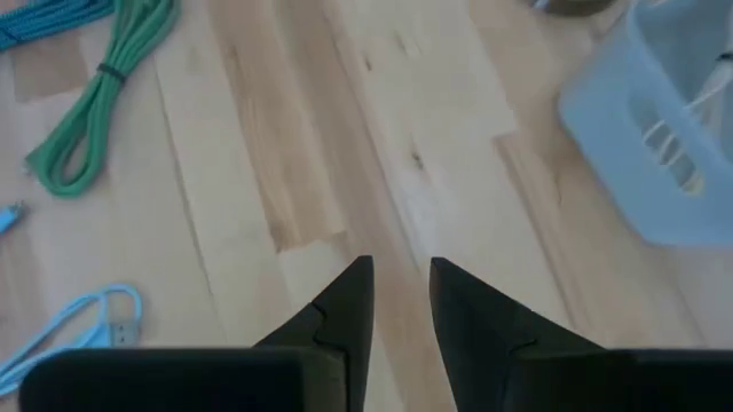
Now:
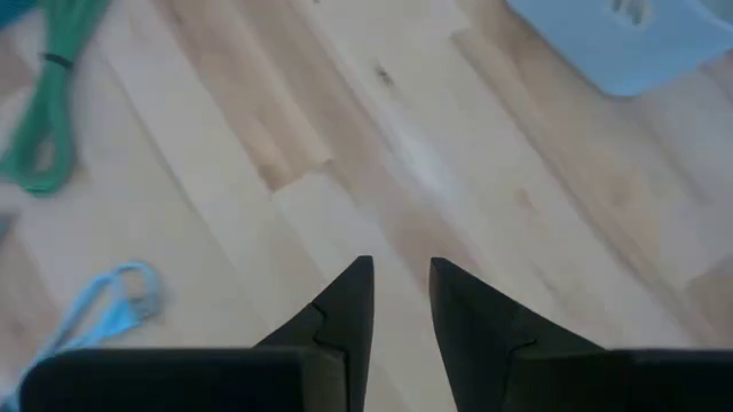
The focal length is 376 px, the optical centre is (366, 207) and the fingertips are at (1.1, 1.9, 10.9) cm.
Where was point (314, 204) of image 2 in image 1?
[314, 273]
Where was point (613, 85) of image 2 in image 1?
[650, 232]
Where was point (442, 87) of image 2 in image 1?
[473, 187]
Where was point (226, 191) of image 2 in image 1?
[233, 240]
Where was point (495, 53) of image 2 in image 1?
[536, 165]
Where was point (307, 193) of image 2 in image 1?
[310, 259]
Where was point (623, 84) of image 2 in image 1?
[660, 232]
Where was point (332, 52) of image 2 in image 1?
[374, 125]
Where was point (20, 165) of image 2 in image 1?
[49, 163]
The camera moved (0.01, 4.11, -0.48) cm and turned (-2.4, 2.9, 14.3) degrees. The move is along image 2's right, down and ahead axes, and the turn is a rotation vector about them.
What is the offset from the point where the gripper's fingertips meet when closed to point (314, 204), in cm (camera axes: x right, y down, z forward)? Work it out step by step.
In image 1: (314, 273)
Lens distortion: small
Corrected for the turn = (314, 273) rotated by (2.4, -2.9, -14.3) degrees = (311, 271)
Disparity in y = 271 - 204 = 67 px
Pixels from centre = 271 - 207 = 64 px
Depth = (focal length * move down - pixels from centre * move ahead) / disparity = (376 * 4.11 - 64 * (-0.48)) / 67 = (1545.36 - (-30.72)) / 67 = 1576.08 / 67 = 23.5 cm
Right of the camera = (x - centre x) * depth / focal length = (314 - 366) * 23.5 / 376 = -3.2 cm
Down from the camera = (y - centre y) * depth / focal length = (204 - 207) * 23.5 / 376 = -0.2 cm
Offset = (right, down, depth) - fingertips = (-3.2, -0.2, 23.5) - (1.1, 1.9, 10.9) = (-4.3, -2.1, 12.6) cm
Between the fingers? no
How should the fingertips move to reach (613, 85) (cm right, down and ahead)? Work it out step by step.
In image 1: (650, 232)
Lens distortion: small
Corrected for the turn = (650, 232) rotated by (2.4, -2.9, -14.3) degrees = (617, 150)
Disparity in y = 150 - 85 = 65 px
Pixels from centre = 150 - 207 = -57 px
Depth = (focal length * move down - pixels from centre * move ahead) / disparity = (376 * 4.11 - (-57) * (-0.48)) / 65 = (1545.36 - 27.36) / 65 = 1518 / 65 = 23.4 cm
Right of the camera ~ 15.5 cm
Down from the camera ~ -7.7 cm
Offset = (right, down, depth) - fingertips = (15.5, -7.7, 23.4) - (1.1, 1.9, 10.9) = (14.4, -9.6, 12.5) cm
Between the fingers? no
